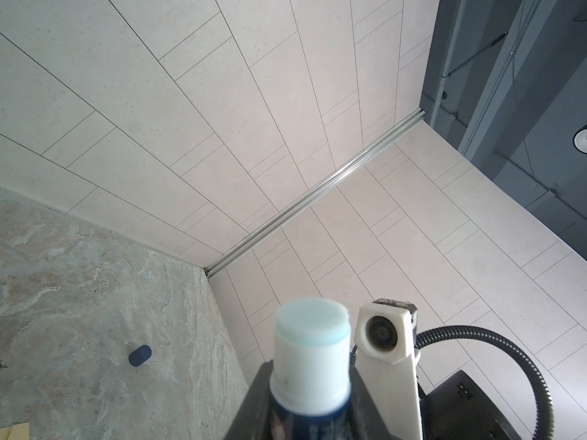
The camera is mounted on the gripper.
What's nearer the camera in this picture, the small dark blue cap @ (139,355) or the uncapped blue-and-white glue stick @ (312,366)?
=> The uncapped blue-and-white glue stick
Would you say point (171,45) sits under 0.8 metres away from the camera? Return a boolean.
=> True
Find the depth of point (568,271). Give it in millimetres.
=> 606 millimetres
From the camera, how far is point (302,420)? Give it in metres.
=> 0.06 metres
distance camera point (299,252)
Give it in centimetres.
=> 86 centimetres
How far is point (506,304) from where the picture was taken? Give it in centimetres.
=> 62 centimetres
